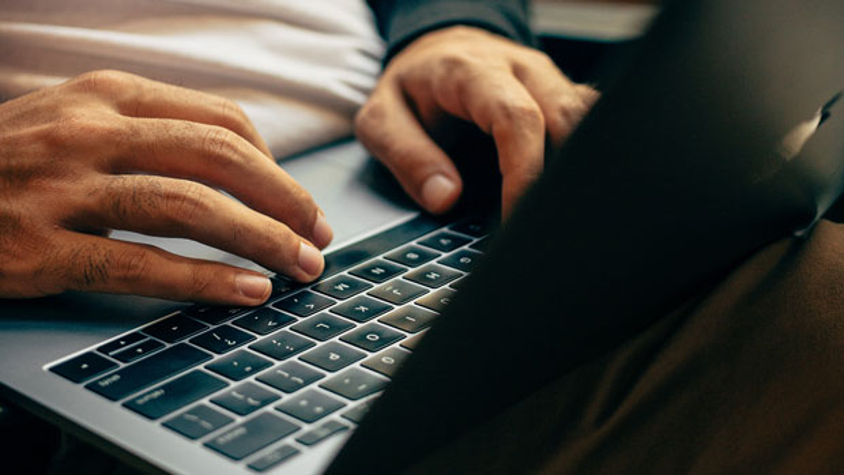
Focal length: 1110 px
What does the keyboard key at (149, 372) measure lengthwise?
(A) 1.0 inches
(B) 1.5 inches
(B)
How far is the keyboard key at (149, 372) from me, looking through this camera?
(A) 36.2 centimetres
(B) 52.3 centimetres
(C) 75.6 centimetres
(A)
